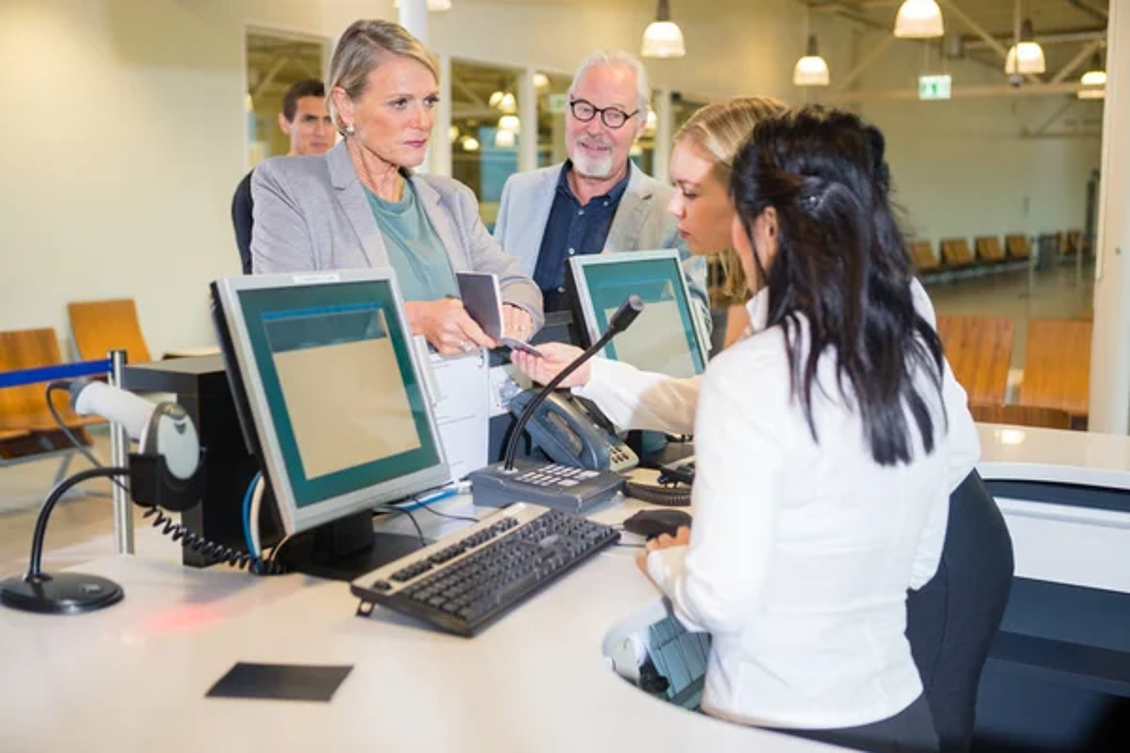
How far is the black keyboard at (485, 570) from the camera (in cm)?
159.8
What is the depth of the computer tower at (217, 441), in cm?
170.3
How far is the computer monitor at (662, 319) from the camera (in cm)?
244.5
